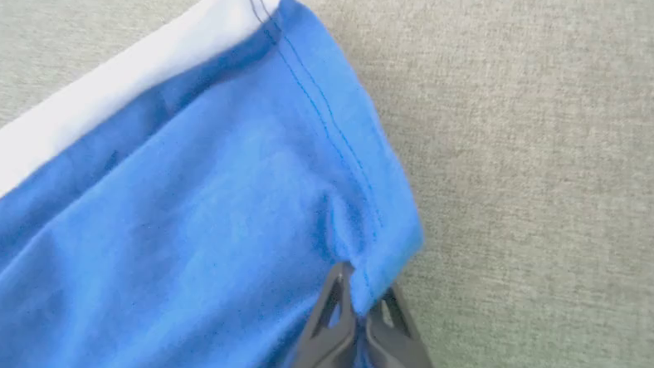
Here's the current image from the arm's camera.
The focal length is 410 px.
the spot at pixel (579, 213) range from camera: 5.0 in.
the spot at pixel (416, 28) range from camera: 7.1 in.
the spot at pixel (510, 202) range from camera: 5.3 in.
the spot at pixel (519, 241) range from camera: 5.0 in.
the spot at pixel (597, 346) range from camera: 4.3 in.
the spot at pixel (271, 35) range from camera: 6.4 in.
